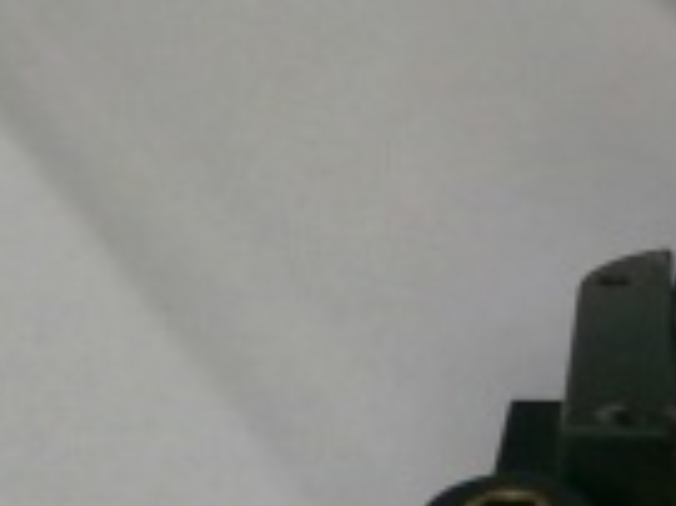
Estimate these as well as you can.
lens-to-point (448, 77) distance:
13.3 cm
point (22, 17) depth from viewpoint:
15.5 cm
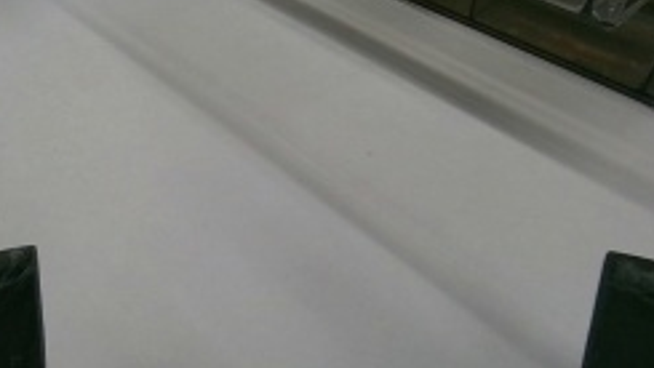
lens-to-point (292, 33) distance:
25.8 cm
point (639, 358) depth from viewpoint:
8.3 cm
